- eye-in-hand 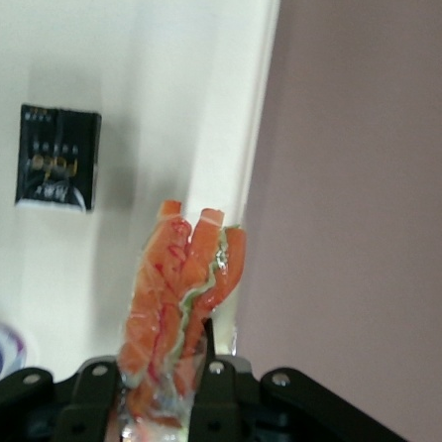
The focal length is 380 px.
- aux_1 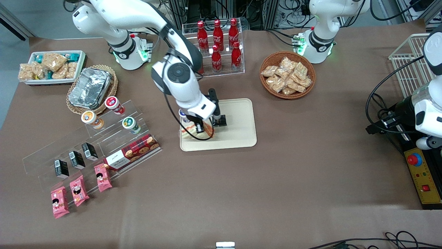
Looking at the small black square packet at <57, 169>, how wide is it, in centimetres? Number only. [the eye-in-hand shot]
5.4
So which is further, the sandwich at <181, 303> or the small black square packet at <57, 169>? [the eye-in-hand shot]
small black square packet
